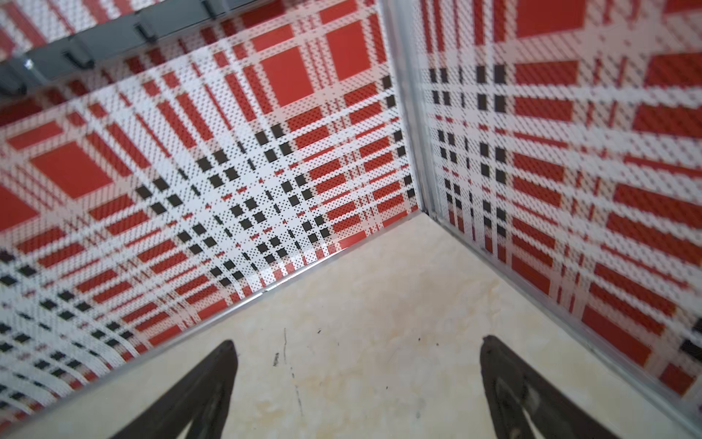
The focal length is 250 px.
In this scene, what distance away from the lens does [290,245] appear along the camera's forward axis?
580 millimetres

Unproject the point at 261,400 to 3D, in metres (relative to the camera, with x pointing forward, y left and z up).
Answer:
(0.369, 0.137, -0.258)

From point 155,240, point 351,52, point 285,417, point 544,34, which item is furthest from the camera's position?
point 155,240

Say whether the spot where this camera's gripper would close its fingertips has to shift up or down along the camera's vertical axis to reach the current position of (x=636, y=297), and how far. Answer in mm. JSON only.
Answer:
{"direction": "down", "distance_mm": 28}

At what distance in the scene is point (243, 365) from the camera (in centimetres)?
42.6

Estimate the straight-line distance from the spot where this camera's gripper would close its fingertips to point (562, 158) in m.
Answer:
0.309

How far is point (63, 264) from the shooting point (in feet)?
1.447

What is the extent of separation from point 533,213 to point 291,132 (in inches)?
16.35

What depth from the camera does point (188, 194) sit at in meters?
0.463

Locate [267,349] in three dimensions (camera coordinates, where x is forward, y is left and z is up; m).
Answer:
(0.435, 0.151, -0.221)

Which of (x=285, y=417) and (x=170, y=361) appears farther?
(x=170, y=361)

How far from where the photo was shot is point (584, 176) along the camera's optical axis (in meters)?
0.256

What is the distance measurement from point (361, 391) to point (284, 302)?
0.247 meters

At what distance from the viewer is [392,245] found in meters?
0.545

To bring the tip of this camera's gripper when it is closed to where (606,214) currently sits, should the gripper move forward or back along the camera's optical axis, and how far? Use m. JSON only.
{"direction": "forward", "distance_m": 0.155}

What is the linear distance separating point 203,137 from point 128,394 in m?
0.471

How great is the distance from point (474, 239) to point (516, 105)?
254mm

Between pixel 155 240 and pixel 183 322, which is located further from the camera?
pixel 183 322

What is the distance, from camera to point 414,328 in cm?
37.9

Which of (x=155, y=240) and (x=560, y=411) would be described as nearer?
(x=560, y=411)

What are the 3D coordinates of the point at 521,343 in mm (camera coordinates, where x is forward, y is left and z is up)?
(318, -218, -154)

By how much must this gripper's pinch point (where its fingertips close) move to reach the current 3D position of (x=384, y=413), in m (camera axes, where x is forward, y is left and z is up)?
(0.212, -0.039, -0.179)

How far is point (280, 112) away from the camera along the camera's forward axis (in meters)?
0.451

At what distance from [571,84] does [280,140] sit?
1.383 ft

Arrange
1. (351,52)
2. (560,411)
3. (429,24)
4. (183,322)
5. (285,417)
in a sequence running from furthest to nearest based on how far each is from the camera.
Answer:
(183,322) > (351,52) > (429,24) > (285,417) > (560,411)

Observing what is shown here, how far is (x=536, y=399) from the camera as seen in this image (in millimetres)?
70

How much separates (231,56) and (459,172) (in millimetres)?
428
